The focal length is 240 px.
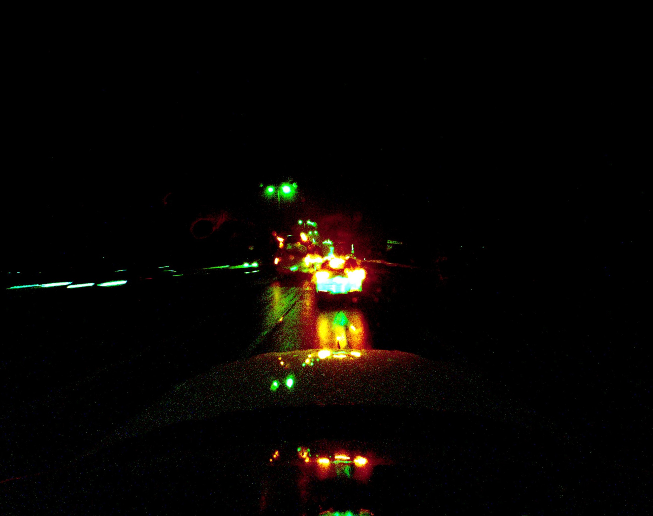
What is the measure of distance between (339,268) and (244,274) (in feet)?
38.0

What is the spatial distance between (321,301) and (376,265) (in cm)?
2752

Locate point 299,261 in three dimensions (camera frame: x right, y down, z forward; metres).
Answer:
(-2.33, 0.38, 18.11)

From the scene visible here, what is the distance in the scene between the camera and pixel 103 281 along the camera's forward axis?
35.6 feet

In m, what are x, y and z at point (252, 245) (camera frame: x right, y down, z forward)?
(-25.35, -3.68, 78.82)

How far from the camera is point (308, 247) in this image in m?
18.1

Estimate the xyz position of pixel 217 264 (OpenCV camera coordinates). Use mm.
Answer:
(-16358, 1074, 35266)

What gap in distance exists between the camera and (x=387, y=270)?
24.8 meters

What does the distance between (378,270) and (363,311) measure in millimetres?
21606

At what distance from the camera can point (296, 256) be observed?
18.1 meters

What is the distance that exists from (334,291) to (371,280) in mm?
7701

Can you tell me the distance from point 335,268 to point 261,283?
24.5ft

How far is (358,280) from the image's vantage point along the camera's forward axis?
8.43 meters

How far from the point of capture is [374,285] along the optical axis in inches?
514

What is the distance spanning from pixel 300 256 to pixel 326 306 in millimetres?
10679

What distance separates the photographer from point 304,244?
18.2 m

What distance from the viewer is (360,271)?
29.2 ft

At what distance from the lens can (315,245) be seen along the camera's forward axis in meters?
25.6
